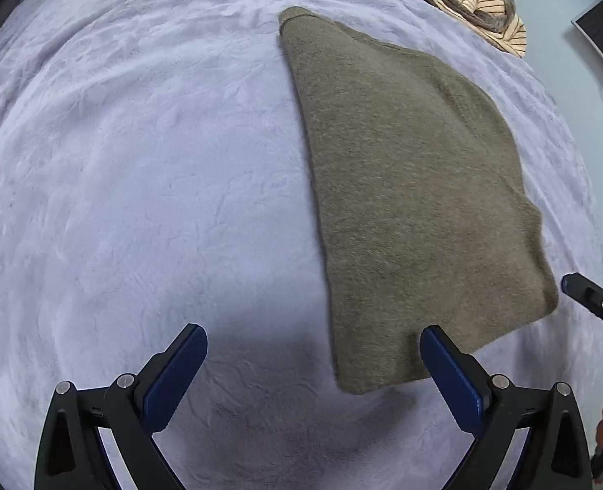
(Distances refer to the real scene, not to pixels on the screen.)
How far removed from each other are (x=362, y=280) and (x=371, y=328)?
2.5 centimetres

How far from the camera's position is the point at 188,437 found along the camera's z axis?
106 mm

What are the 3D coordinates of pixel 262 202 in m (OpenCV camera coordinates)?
(-0.023, -0.025, 0.149)

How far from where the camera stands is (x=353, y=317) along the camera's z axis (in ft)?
0.416

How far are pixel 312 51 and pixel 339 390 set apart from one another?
0.234 m

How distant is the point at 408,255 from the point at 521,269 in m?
0.104

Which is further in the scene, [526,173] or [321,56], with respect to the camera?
[526,173]

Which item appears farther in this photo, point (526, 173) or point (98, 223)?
point (526, 173)

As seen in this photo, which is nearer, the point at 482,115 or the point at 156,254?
the point at 156,254

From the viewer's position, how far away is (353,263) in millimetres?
131

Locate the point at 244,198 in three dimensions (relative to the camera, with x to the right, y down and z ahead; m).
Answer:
(-0.034, -0.028, 0.149)

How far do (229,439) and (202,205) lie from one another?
0.137 meters

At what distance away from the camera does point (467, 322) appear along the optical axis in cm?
12.3

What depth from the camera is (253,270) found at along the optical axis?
13.9cm

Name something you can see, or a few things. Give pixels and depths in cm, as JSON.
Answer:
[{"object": "lilac bedspread", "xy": [143, 175], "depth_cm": 14.2}, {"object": "folded olive-brown sweater", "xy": [414, 184], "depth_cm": 13.0}]

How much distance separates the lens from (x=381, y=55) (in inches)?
7.06

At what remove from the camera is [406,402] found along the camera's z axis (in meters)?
0.126

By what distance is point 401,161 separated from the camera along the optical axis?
0.429ft
